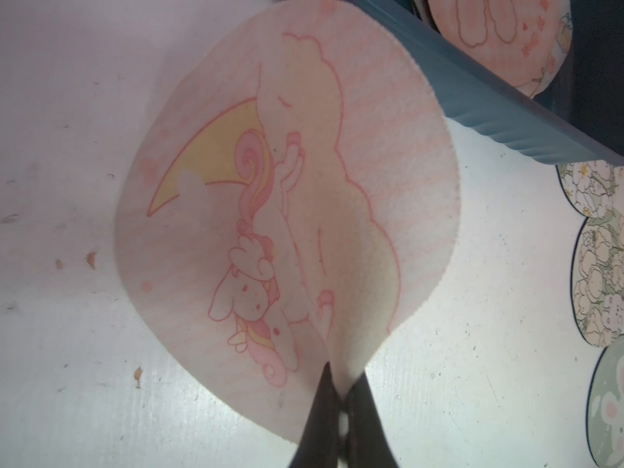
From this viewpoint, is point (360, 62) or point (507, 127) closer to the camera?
point (360, 62)

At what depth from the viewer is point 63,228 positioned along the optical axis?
14.2 cm

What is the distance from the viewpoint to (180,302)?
0.526 ft

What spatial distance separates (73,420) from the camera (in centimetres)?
14.5

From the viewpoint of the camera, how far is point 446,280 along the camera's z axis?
0.23m

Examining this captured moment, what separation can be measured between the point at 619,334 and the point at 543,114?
1.310 ft

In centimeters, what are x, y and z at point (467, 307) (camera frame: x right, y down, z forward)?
(14.7, 6.5, 23.5)

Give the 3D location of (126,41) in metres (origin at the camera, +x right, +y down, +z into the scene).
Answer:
(-0.097, -0.095, 0.147)

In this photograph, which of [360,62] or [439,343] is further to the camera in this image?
[439,343]

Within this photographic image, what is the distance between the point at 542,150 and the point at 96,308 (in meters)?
0.35

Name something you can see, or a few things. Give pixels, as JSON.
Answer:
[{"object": "pink coaster", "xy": [286, 211]}]

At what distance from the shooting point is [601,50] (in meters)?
0.25

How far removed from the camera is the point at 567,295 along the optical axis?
0.962ft

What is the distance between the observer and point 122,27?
0.480ft

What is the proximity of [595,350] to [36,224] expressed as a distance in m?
0.56

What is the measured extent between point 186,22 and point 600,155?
1.019 feet

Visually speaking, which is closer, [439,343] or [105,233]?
[105,233]

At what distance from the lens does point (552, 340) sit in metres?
0.28
